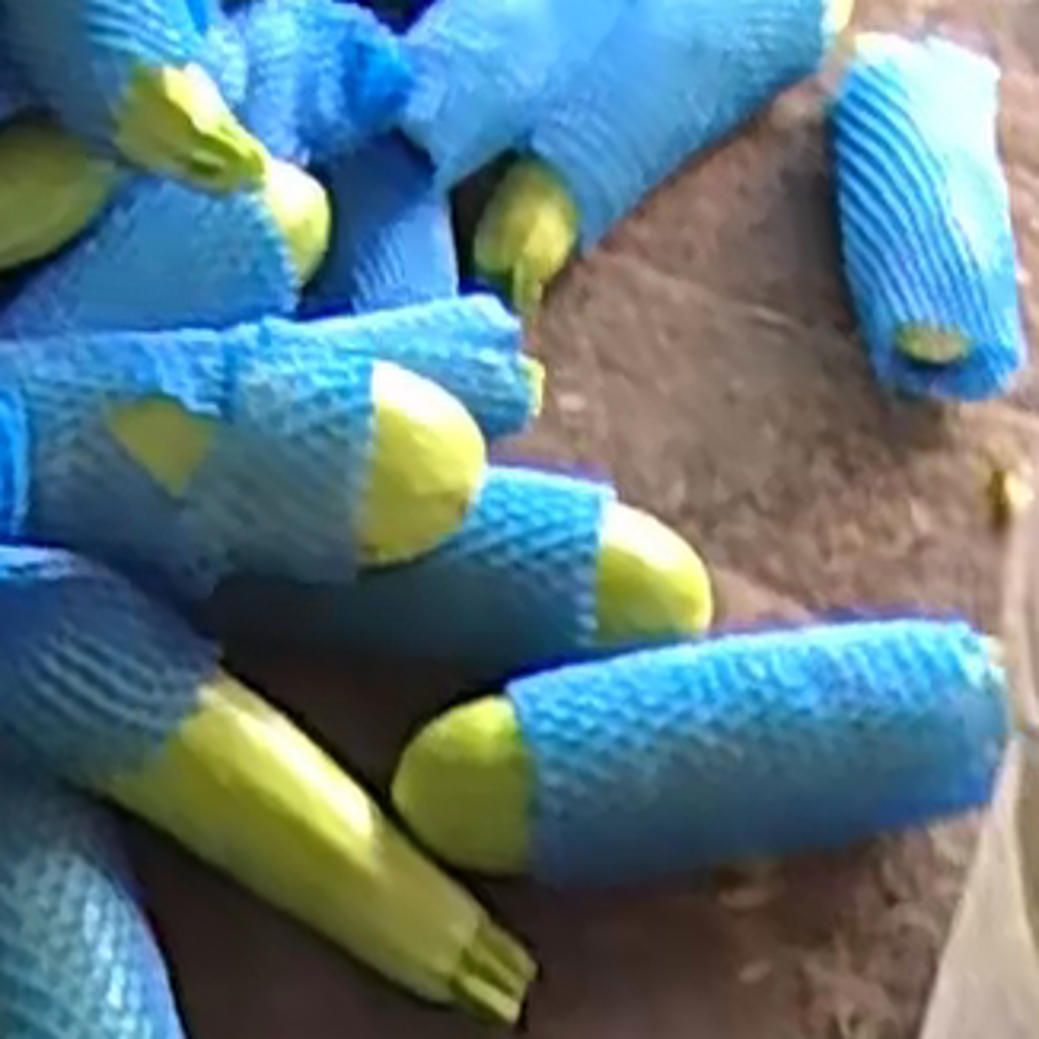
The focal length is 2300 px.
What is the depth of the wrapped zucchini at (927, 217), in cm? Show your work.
Endpoints: (903, 35), (945, 402)
True size ≈ 15.9 cm
Size in the image = √((945 - 903)² + (402 - 35)²) = 369 px
Distance from the camera = focal length × true size / size in the image = 2300 × 15.9 / 369 = 99.1 cm
